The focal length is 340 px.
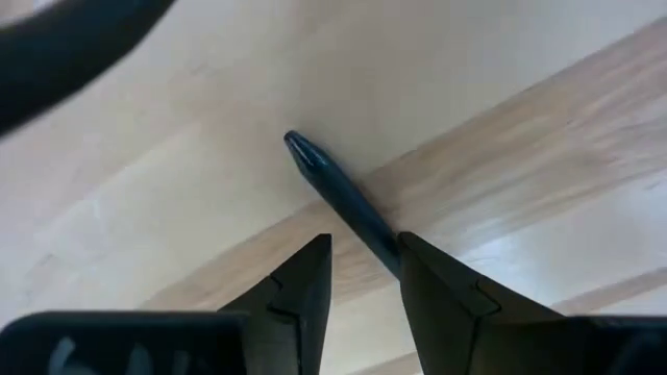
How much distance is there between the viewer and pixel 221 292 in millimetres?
138

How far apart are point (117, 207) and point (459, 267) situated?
4.46 inches

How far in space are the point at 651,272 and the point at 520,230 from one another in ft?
0.18

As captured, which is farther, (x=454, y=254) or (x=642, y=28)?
(x=454, y=254)

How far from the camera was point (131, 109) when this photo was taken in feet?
0.32

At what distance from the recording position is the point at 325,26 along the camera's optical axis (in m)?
0.09

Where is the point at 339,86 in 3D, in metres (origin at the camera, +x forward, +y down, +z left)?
(0.093, -0.029, -0.001)

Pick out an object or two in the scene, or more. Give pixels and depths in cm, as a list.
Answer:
- black pen (344,193): 10.3 cm

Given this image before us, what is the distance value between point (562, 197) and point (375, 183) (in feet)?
0.20

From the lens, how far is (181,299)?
0.14 m

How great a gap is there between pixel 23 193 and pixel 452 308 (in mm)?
142

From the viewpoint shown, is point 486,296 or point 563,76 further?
point 563,76

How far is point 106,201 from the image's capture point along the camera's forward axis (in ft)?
0.38

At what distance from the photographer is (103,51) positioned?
9.1 cm

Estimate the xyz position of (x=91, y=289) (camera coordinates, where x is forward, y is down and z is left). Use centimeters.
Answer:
(14.0, 4.1, 10.3)

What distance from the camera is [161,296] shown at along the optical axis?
14.1cm

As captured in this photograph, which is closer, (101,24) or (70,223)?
(101,24)

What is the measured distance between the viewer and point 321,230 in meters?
0.12
